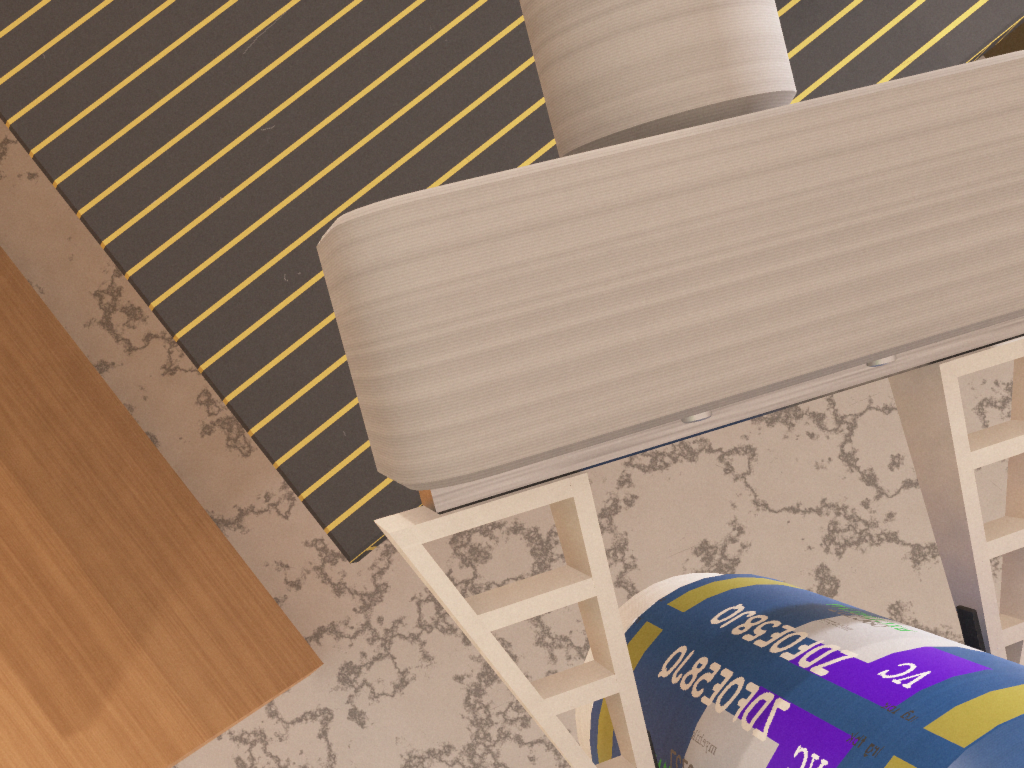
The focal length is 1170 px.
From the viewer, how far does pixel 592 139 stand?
189mm

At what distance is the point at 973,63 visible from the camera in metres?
0.191

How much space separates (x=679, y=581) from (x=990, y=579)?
0.072 metres

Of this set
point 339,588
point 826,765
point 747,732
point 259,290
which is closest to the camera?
point 826,765

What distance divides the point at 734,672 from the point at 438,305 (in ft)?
0.284

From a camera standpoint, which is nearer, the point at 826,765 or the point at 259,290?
the point at 826,765

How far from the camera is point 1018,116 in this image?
0.192m

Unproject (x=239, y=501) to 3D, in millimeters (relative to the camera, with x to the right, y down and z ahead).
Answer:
(-302, 130, 1295)

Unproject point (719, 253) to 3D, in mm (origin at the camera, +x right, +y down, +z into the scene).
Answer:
(32, -20, 178)

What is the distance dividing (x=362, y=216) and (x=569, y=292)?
32 mm

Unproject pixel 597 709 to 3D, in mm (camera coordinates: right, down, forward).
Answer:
(18, 68, 244)

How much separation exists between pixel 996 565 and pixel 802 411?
268mm

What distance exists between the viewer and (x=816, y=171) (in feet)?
0.598

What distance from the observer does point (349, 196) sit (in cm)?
52.2

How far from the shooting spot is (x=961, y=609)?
0.218m

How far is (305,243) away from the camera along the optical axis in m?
0.519

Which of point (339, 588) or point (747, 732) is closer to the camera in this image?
point (747, 732)

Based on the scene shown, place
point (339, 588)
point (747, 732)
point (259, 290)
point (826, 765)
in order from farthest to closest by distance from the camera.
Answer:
point (339, 588) > point (259, 290) > point (747, 732) > point (826, 765)

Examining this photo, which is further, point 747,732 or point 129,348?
point 129,348

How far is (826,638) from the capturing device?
198 millimetres

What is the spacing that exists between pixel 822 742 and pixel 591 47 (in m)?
0.112

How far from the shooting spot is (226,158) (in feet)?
1.721

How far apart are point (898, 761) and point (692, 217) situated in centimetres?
8.2
